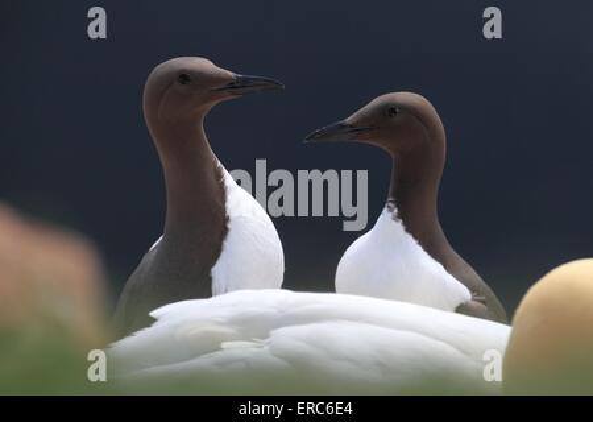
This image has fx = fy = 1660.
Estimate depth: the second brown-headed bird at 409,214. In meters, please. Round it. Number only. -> 1.3
